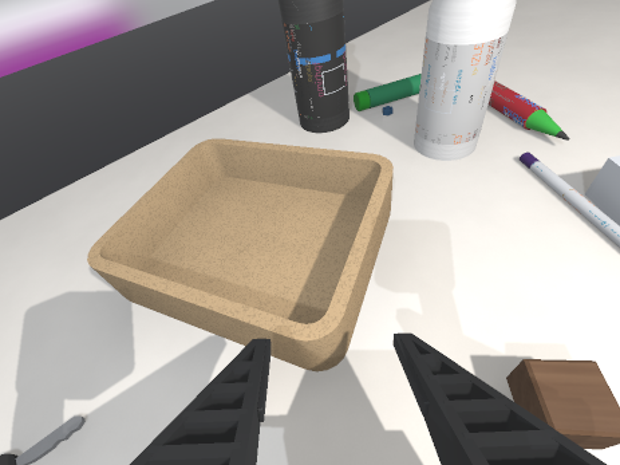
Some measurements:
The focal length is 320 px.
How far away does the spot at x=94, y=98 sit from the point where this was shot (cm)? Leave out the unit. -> 229.4
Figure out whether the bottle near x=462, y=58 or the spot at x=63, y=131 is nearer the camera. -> bottle near x=462, y=58
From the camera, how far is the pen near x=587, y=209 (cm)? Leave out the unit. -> 19.7
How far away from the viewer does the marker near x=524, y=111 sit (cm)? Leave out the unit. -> 25.9
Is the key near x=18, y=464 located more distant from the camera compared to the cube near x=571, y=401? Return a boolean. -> True
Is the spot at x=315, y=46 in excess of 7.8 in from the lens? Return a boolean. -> True
